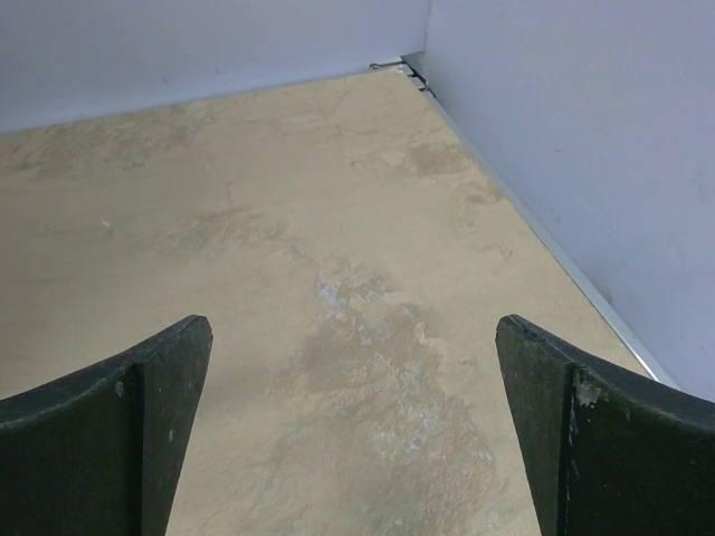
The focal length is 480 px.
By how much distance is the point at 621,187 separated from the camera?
12.66 inches

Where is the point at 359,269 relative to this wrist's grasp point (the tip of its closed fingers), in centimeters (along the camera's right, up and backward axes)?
(0.3, 1.7, -16.7)

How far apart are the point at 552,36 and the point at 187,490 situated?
37.4 cm

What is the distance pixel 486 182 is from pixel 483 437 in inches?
8.09

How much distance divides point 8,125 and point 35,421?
47.8 centimetres

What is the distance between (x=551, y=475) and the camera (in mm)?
109

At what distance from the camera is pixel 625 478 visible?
79 mm

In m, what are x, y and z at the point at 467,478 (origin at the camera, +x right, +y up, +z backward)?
(0.053, -0.102, -0.231)

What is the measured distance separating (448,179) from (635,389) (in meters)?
0.307

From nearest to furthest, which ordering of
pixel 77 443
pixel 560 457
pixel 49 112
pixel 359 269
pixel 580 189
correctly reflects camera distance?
pixel 77 443 → pixel 560 457 → pixel 359 269 → pixel 580 189 → pixel 49 112

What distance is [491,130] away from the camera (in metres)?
0.437

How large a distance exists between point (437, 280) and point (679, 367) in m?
0.158

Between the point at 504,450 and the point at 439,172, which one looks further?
the point at 439,172

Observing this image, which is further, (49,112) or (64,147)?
(49,112)

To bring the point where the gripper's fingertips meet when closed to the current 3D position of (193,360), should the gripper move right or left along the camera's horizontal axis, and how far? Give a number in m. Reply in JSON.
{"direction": "left", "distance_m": 0.044}

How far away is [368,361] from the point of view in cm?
27.3

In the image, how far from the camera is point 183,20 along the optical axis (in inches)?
16.90

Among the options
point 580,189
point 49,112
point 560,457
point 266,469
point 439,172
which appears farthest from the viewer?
point 49,112

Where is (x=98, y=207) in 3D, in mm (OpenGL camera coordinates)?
(-189, 45, -352)

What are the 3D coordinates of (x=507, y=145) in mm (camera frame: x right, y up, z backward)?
(130, 106, -418)

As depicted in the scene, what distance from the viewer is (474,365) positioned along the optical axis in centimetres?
27.2

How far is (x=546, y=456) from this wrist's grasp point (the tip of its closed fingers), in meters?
0.065

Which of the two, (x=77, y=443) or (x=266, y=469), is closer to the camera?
(x=77, y=443)

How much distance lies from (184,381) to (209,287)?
0.610ft

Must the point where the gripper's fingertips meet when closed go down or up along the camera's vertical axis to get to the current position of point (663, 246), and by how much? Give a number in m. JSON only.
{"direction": "up", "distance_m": 0.032}

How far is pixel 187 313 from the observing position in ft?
0.957

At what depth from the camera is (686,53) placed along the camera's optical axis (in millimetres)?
265
